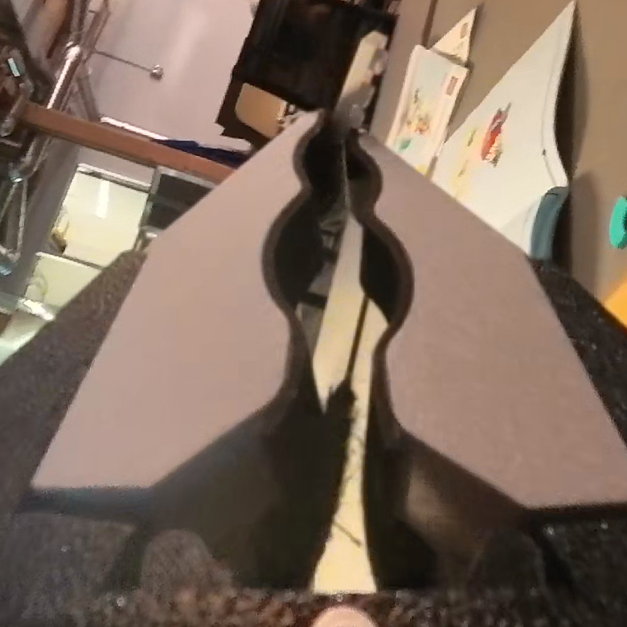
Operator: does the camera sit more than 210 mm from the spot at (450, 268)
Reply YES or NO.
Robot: NO
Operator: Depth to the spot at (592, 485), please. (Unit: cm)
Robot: 6.9
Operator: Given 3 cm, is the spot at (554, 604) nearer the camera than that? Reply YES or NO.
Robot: NO
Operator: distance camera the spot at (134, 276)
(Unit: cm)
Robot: 9.3
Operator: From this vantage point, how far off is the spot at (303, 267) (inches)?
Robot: 4.1
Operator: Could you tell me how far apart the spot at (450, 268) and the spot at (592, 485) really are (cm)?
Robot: 3.5
